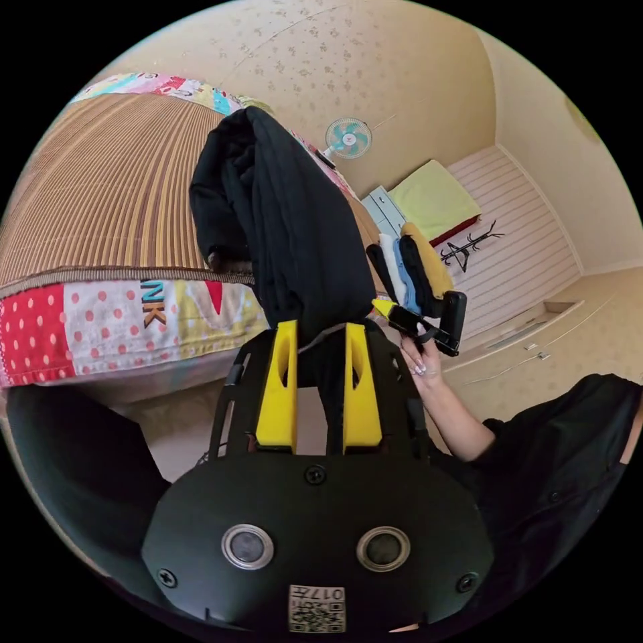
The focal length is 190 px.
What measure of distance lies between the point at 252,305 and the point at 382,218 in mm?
2485

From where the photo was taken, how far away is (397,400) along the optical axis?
76mm

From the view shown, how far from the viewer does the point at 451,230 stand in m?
1.834

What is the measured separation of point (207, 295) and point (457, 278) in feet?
8.907

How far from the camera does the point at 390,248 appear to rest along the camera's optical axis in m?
0.778

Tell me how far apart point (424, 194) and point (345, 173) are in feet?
3.442

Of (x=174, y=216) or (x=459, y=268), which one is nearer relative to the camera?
(x=174, y=216)

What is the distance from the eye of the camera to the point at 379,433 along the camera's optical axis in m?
0.063

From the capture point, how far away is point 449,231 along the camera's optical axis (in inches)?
72.86

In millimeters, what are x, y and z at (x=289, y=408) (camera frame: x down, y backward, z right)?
(32, -72, -14)

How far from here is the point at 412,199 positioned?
1962 millimetres

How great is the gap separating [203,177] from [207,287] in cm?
18.9

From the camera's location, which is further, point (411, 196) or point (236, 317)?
point (411, 196)

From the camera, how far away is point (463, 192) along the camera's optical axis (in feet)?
5.276

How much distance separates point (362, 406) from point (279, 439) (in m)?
0.035

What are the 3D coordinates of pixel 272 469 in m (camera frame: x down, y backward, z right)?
(0.042, -0.047, -0.016)

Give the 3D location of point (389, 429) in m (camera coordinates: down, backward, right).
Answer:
(0.039, -0.065, 0.025)

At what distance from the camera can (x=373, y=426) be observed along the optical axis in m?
0.066

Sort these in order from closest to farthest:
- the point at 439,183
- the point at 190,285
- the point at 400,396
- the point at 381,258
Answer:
the point at 400,396 < the point at 190,285 < the point at 381,258 < the point at 439,183

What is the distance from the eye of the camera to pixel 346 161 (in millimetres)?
1553

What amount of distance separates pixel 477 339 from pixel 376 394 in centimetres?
274.2

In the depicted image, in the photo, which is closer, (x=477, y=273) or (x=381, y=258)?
(x=381, y=258)

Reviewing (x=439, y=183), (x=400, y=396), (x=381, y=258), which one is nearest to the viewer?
(x=400, y=396)
